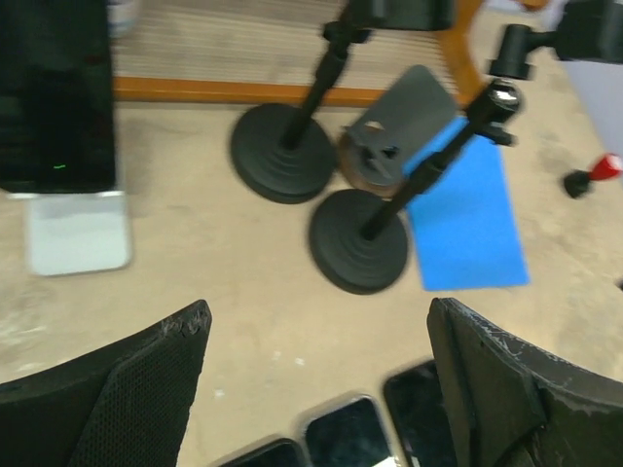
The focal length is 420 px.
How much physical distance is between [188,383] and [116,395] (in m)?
0.04

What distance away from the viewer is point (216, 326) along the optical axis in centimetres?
35.3

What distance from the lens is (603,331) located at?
0.51 meters

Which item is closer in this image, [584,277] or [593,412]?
[593,412]

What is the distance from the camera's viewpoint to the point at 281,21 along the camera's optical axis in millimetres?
510

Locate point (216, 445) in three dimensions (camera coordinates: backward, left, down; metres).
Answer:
(-0.320, 0.071, 0.160)

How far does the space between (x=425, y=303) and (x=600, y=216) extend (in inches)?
14.69

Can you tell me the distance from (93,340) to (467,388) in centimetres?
29.0

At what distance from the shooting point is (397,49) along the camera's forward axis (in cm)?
57.0

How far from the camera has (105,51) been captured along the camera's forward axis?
0.26 meters

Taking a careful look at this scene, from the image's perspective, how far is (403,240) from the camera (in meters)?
0.43

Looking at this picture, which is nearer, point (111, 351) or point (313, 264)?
point (111, 351)

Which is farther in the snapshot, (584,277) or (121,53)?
(584,277)

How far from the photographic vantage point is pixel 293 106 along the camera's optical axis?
44.7 centimetres

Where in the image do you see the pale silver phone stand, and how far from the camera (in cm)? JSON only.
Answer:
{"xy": [77, 232], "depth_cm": 33.8}

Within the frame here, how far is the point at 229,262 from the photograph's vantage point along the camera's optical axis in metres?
0.38

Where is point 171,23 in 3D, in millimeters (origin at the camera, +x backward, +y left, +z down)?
(-452, 145, -220)

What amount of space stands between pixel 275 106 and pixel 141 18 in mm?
162
